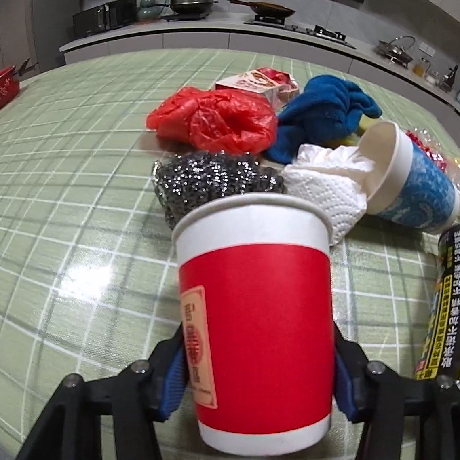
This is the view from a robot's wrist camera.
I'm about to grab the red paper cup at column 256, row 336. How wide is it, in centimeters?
About 5.8 cm across.

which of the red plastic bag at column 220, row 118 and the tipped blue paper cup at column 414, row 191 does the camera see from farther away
The red plastic bag is further.

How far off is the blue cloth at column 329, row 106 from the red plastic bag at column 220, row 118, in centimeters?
I'd say 9.0 cm.

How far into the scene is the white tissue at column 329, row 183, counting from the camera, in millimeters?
I'd say 147 mm.

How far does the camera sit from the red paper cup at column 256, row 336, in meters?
The depth is 0.076 m.

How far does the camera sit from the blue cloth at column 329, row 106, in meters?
0.171 m from the camera.

